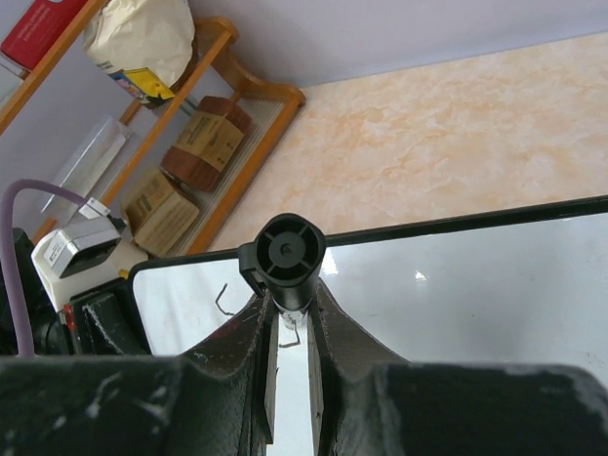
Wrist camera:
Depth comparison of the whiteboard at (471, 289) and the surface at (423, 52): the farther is the surface at (423, 52).
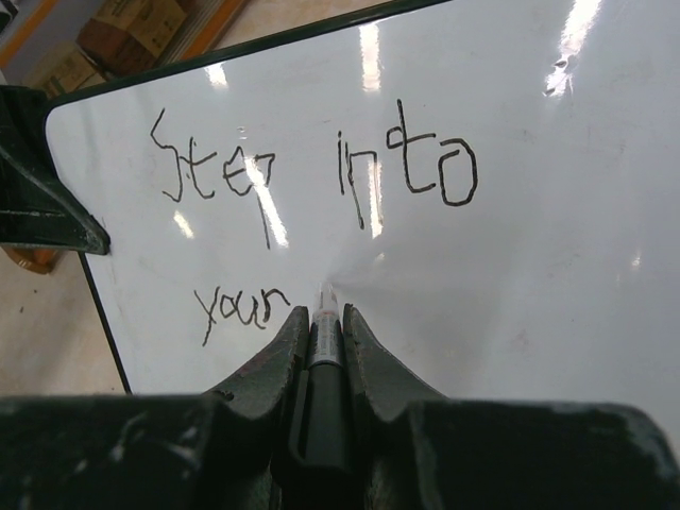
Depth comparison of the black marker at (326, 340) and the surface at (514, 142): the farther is the surface at (514, 142).
